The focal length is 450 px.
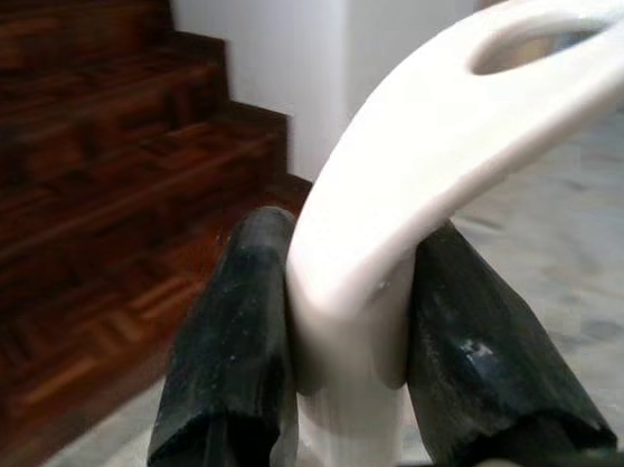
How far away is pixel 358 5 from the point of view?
0.86m

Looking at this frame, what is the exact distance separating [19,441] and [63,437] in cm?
6.7

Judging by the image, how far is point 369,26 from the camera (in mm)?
915

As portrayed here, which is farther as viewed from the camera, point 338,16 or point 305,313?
point 338,16

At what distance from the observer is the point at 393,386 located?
76mm

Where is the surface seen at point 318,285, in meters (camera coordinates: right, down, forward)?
(0.001, 0.007, 0.063)

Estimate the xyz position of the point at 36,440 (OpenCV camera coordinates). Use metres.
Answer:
(-0.480, 0.361, 0.778)

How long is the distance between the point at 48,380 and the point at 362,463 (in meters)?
0.90

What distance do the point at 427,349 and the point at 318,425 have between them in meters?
0.03

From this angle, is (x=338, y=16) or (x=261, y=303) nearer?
(x=261, y=303)

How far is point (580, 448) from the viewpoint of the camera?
67 millimetres

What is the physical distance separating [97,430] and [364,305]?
0.95m

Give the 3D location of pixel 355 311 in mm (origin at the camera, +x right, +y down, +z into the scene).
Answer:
(6, 10, 61)

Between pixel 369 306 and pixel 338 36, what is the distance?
0.92 m

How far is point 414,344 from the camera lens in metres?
0.07

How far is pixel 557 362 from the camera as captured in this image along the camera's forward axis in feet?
0.23

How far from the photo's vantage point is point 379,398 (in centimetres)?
7.6

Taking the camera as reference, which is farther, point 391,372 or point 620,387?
point 620,387

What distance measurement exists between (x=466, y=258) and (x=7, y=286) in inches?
39.41

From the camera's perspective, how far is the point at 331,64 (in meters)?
0.93

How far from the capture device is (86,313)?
90.2cm
